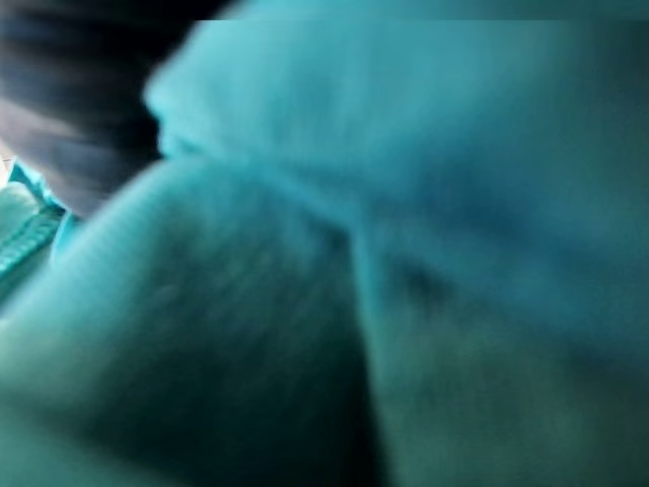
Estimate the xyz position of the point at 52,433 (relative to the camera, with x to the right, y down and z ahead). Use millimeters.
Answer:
(-56, 38, 69)

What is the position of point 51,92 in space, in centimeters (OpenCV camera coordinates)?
(-7.6, -4.9, 9.4)

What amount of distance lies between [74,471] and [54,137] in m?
0.097

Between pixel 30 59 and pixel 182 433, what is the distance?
0.110 m

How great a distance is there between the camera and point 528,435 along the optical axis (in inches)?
2.66

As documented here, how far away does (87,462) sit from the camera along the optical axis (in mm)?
67

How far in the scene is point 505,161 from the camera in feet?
0.251

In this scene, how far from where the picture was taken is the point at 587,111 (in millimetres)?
70

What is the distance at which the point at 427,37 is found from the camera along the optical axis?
0.077 m

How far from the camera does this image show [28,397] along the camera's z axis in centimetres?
7.4

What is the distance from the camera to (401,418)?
0.074 m

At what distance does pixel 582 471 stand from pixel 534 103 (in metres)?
0.079

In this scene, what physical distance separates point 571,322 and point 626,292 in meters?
0.012

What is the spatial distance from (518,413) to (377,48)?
3.62 inches

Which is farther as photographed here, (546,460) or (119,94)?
(119,94)

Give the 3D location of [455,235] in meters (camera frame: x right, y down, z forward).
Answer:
(0.038, -0.006, 0.082)

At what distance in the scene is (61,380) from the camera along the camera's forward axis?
0.075m

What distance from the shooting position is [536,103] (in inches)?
2.86

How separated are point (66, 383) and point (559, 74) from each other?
13.3cm
